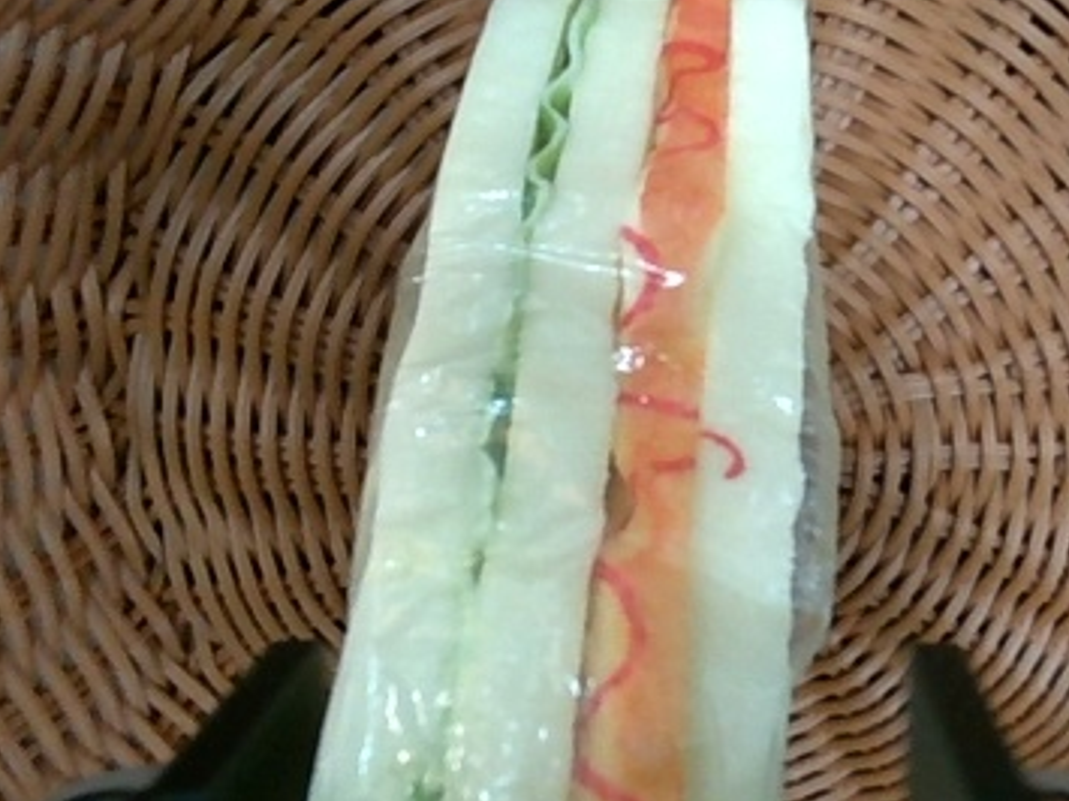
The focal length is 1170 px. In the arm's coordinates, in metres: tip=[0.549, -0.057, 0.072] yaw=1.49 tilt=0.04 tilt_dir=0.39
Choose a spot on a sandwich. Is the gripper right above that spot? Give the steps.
Sandwich: pixel (615, 441)
Spot straight below the gripper: (626, 678)
Offset right in the image: about 0.001 m
Offset up in the image: about 0.041 m
Image right, in the arm's axes = (cos(yaw), sin(yaw)) = (cos(1.49), sin(1.49)) = (0.081, 0.997)
Image up, in the arm's axes = (-sin(yaw), cos(yaw)) = (-0.997, 0.081)
Move = offset right * image right + offset up * image up = 0.001 * (0.081, 0.997) + 0.041 * (-0.997, 0.081) = (-0.041, 0.004) m
Target = tip + move = (0.549, -0.057) + (-0.041, 0.004) = (0.508, -0.053) m
Distance to move = sqrt((-0.041)^2 + 0.004^2) = 0.041 m
Lined up (within 0.02 m)? 0.041 >= 0.02, so no
